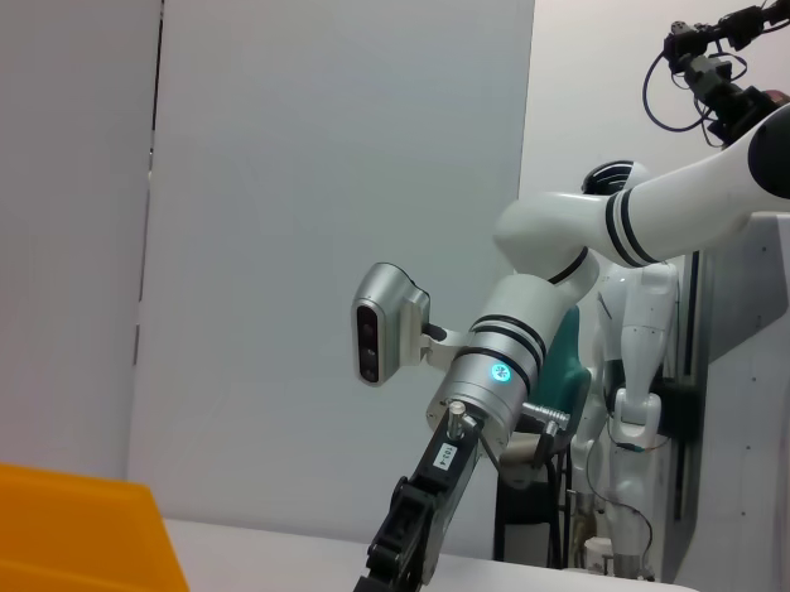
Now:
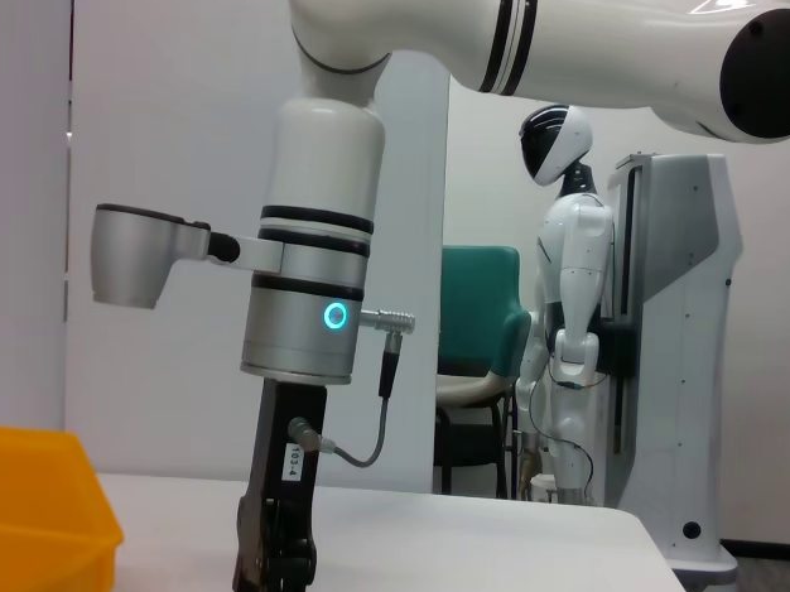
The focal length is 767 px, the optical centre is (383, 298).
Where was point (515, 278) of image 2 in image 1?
[575, 334]
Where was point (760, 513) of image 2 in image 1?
out of view
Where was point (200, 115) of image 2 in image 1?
[275, 169]
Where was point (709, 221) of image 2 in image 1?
[779, 283]
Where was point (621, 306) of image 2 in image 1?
[684, 366]
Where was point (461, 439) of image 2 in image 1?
[515, 496]
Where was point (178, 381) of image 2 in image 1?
[240, 430]
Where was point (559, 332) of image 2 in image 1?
[619, 391]
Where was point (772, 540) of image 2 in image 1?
out of view
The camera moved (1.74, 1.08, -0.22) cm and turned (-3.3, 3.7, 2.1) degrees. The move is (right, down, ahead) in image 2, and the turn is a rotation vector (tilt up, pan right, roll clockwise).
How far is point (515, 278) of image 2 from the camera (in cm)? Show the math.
In image 1: (575, 334)
Lens distortion: small
With the camera's turn undone = (575, 334) rotated by (3.3, -3.7, -2.1) degrees = (523, 284)
Disparity in x = 523 - 515 = 8 px, too small to triangulate
Depth by eye ~ 174.5 cm
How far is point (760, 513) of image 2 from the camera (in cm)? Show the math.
In image 1: out of view, so can't triangulate
Depth by eye ~ 263.3 cm
